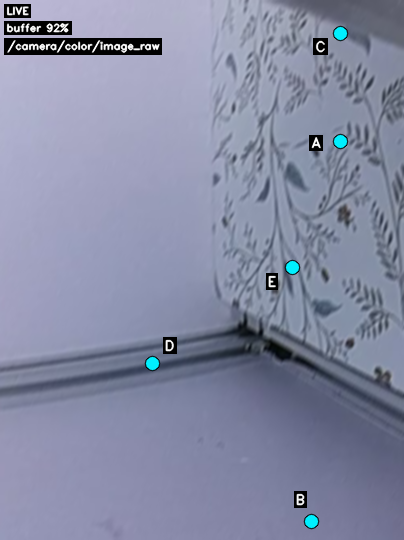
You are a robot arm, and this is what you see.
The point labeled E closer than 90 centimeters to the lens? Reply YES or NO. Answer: YES
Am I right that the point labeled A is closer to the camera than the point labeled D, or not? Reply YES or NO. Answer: YES
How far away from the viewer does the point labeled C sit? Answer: 32.2 centimeters
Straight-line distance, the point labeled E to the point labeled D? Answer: 17.2 centimeters
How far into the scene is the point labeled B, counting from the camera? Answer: 29.8 centimeters
